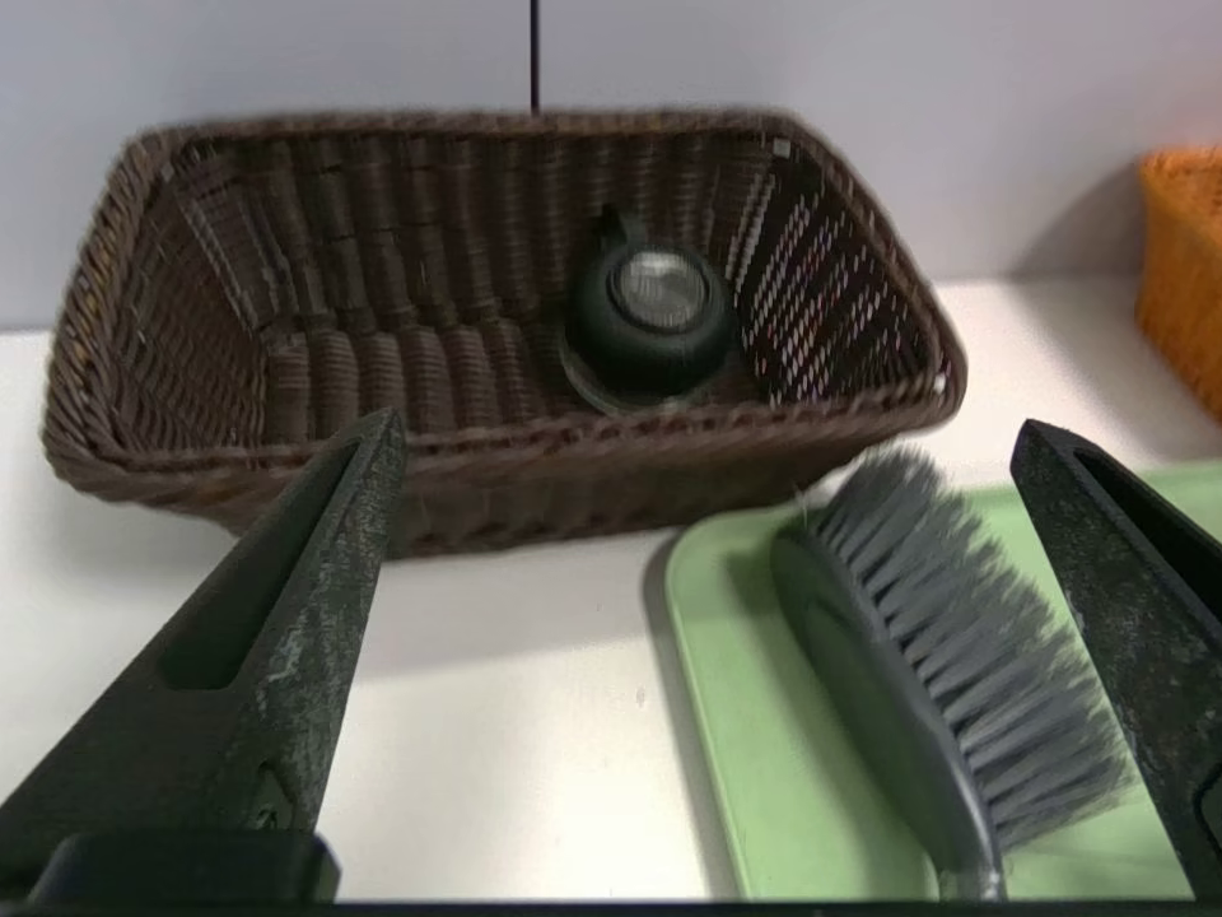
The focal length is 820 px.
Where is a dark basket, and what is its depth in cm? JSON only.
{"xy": [325, 269], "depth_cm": 38.0}
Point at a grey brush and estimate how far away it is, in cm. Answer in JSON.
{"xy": [947, 660], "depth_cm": 27.1}
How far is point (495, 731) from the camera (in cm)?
28.8
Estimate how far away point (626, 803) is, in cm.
27.6
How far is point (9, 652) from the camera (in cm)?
29.0
